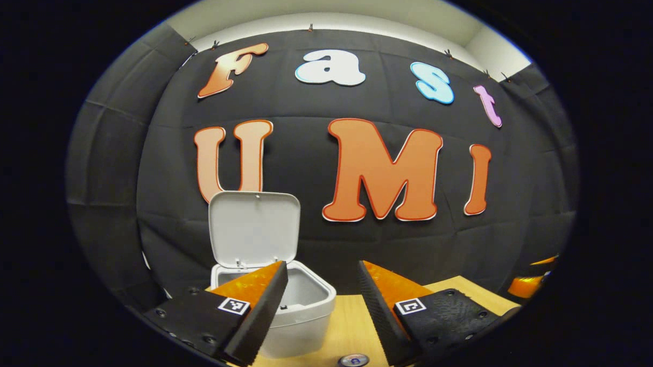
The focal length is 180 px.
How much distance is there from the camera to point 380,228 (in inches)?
18.68

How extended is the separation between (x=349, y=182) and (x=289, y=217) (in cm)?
18.9

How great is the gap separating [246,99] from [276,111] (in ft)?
0.455

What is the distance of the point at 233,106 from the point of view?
1.526 feet

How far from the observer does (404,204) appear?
461 mm

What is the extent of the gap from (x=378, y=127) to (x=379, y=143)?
0.178ft

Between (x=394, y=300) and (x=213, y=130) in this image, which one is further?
(x=213, y=130)

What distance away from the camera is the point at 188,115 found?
46.9 cm

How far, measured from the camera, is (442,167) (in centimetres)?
45.7

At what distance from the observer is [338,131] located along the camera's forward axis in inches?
17.58

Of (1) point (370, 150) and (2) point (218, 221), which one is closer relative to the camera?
(2) point (218, 221)

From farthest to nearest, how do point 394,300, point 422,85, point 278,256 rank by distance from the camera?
1. point 422,85
2. point 278,256
3. point 394,300

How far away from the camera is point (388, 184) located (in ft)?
1.489

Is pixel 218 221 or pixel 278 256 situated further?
pixel 278 256

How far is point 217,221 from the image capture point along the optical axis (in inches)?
11.45

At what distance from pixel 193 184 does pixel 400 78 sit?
0.856 meters

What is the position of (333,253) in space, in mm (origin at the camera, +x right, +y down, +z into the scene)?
(23, 246, 486)

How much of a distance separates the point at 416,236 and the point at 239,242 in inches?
20.38

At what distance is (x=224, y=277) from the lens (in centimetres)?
27.5

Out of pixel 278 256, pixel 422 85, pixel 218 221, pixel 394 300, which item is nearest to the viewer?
pixel 394 300

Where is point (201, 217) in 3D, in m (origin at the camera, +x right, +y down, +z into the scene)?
(-0.446, 0.139, 0.482)

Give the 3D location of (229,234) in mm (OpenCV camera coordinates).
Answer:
(-208, 126, 308)

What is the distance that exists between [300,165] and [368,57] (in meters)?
0.535
